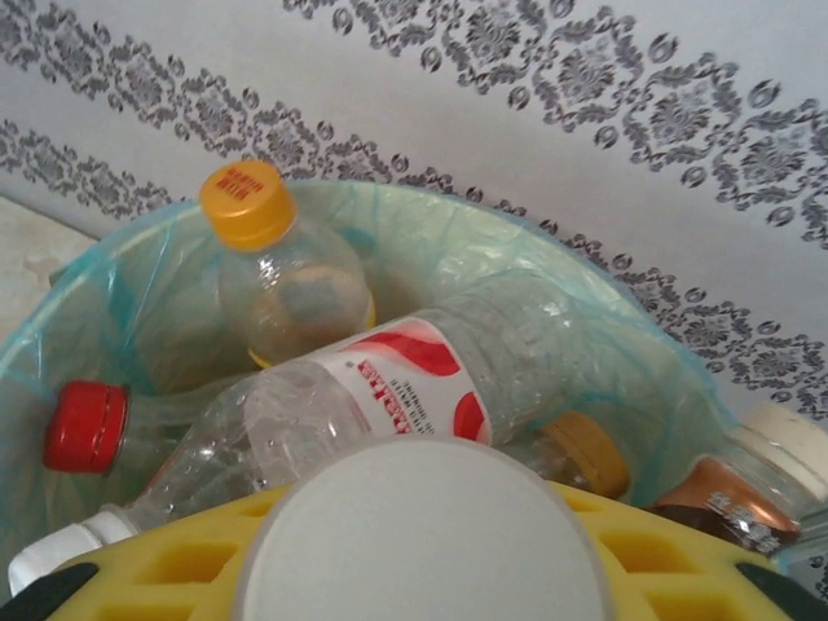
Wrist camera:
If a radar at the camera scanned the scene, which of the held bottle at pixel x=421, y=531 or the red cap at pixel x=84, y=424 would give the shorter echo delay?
The held bottle

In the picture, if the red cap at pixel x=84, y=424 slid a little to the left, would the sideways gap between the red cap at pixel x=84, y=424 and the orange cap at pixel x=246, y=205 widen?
Yes

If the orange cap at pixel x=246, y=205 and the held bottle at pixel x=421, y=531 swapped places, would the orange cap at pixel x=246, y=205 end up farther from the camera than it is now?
No

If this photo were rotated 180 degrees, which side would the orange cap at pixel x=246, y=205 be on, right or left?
Right

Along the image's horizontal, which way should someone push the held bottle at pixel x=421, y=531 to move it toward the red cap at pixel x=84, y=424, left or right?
Left

